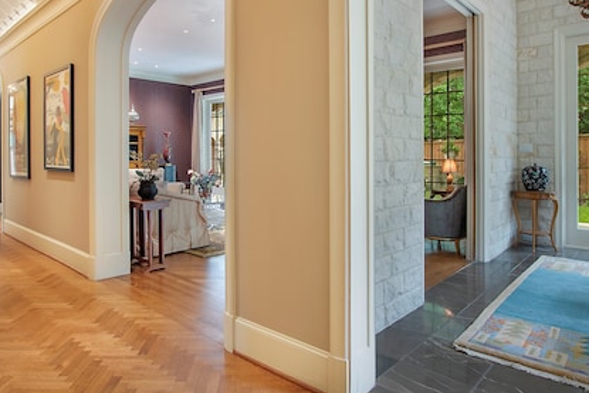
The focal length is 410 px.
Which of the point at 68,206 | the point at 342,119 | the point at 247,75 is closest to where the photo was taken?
the point at 342,119

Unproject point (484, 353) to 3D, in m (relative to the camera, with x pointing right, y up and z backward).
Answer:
(1.17, -0.96, -2.69)

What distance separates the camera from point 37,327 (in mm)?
3039

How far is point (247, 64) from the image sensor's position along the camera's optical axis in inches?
97.7

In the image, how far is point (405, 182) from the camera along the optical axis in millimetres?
3300

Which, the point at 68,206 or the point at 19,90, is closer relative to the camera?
the point at 68,206

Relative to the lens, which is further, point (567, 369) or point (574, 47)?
point (574, 47)

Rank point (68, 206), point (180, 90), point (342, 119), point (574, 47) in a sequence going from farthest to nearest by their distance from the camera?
1. point (180, 90)
2. point (574, 47)
3. point (68, 206)
4. point (342, 119)

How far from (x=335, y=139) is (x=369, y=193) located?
1.11 ft

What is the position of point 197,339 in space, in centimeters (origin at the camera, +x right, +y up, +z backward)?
(-66, -95, -287)

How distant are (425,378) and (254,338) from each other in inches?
38.7

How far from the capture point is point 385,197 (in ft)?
9.99

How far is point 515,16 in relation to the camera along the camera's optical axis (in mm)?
5674

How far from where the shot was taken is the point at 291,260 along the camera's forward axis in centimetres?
234

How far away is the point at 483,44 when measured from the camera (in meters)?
4.69

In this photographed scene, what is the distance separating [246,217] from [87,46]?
9.49 feet

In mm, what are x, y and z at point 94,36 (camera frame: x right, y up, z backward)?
(-1985, 1591, -3885)

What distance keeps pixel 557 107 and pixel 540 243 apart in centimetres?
185

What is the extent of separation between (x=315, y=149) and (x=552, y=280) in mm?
3300

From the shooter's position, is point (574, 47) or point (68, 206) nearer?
point (68, 206)

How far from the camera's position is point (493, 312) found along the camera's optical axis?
333 cm

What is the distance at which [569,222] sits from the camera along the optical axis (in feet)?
18.5

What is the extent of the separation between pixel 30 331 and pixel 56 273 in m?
1.54
